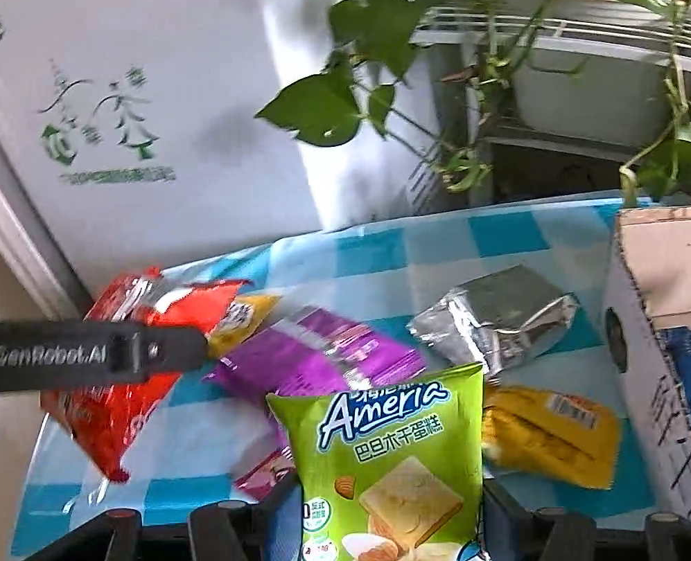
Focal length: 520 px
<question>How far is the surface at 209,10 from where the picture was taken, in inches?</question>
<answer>12.9</answer>
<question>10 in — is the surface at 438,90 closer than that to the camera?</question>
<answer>No.</answer>
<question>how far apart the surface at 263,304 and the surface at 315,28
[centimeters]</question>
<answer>21.4</answer>
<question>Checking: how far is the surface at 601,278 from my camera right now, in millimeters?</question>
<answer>334</answer>
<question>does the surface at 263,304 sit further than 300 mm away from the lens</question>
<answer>Yes.</answer>
